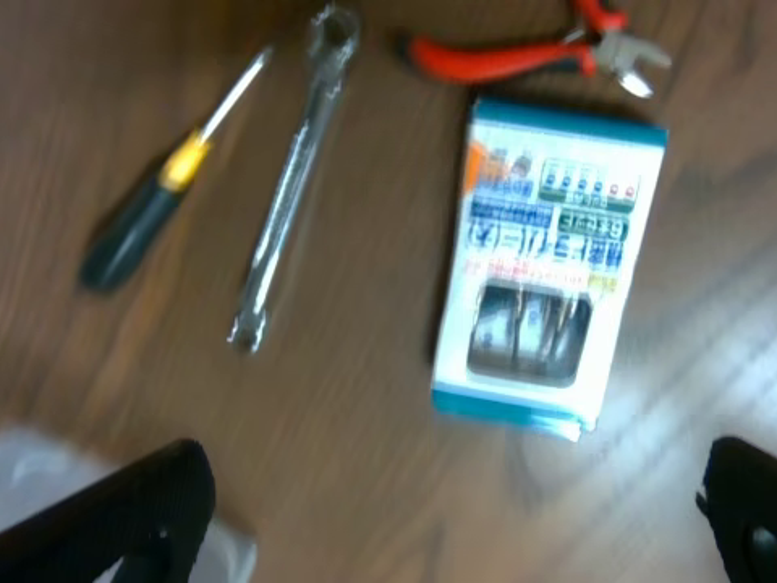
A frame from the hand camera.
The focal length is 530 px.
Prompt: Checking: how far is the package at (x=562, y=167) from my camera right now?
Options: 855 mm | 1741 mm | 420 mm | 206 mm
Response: 206 mm

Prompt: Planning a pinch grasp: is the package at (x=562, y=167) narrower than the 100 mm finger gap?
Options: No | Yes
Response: Yes

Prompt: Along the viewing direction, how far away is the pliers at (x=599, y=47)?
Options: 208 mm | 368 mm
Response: 208 mm

